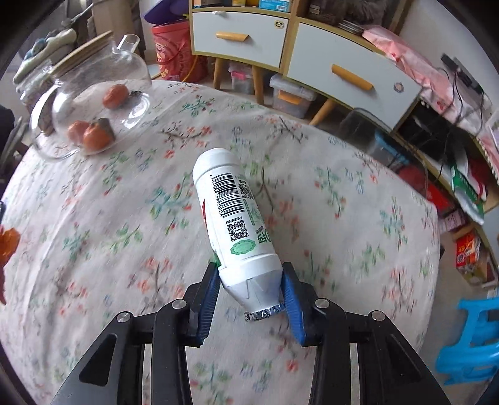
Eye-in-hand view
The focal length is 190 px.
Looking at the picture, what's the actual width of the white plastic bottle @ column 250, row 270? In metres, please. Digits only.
0.033

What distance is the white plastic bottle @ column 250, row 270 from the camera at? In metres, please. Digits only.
0.096

